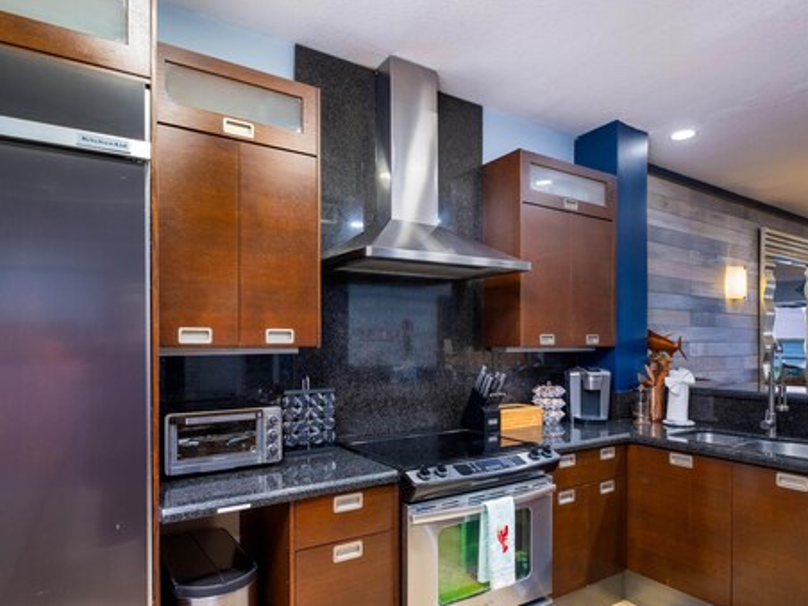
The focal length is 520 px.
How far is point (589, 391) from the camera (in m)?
3.213
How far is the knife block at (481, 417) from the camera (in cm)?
275.4
